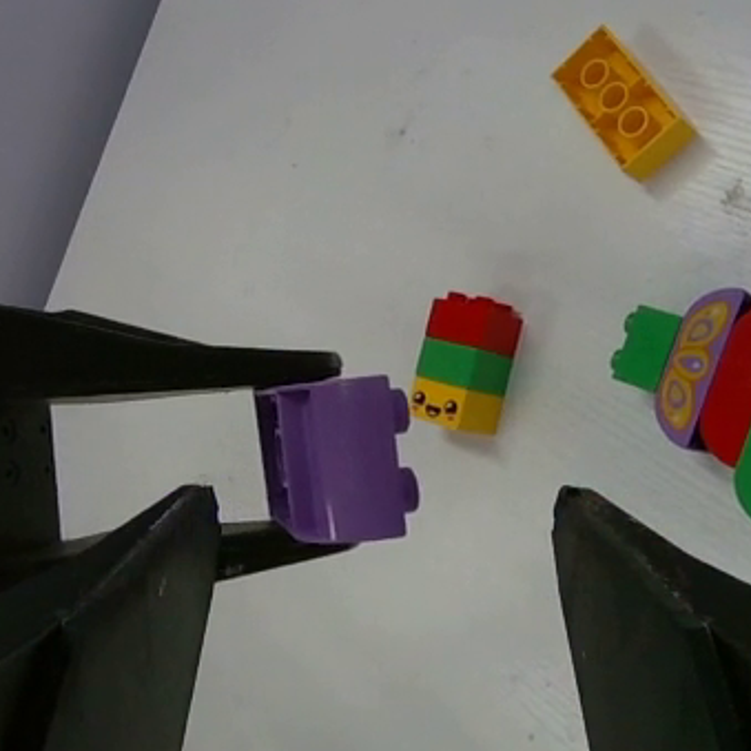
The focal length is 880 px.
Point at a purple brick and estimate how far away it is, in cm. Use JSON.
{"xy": [340, 459], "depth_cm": 16.9}
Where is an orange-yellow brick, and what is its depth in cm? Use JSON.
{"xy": [623, 98], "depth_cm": 38.1}
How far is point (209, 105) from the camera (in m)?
0.59
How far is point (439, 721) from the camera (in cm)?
41.5
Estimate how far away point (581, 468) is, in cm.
38.5
